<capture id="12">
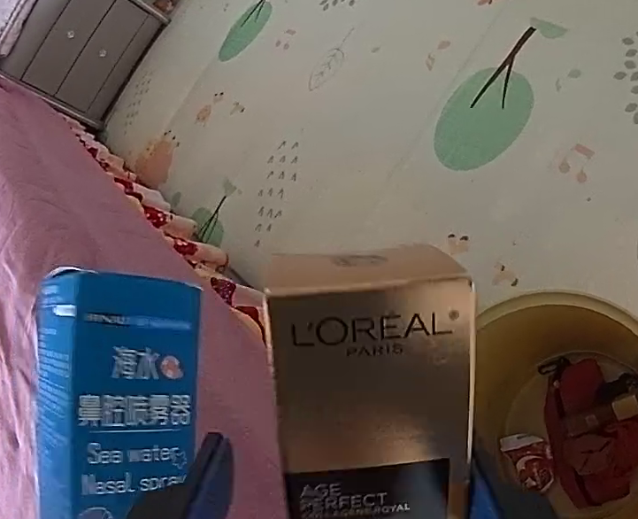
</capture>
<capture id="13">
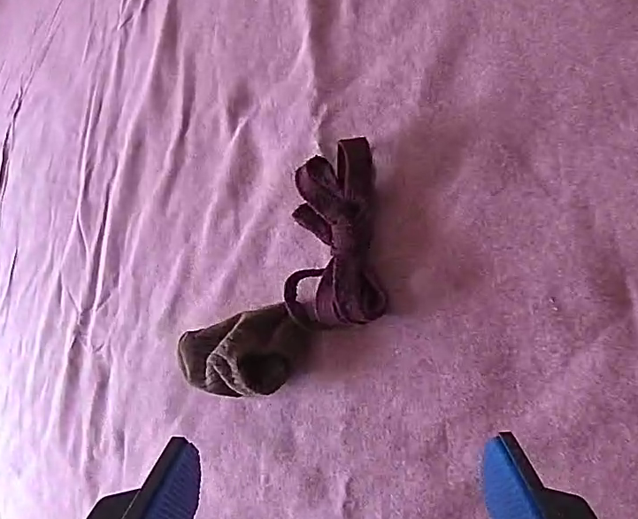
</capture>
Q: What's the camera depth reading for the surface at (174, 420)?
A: 37.4 cm
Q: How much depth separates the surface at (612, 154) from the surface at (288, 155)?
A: 12.2 cm
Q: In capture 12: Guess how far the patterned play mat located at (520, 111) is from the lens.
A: 83.9 cm
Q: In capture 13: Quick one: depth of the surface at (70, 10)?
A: 69.7 cm
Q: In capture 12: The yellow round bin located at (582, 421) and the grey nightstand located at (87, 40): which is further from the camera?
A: the grey nightstand
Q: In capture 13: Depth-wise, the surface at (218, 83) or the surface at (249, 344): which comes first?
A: the surface at (249, 344)
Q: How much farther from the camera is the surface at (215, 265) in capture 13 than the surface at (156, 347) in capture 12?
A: 20.5 cm
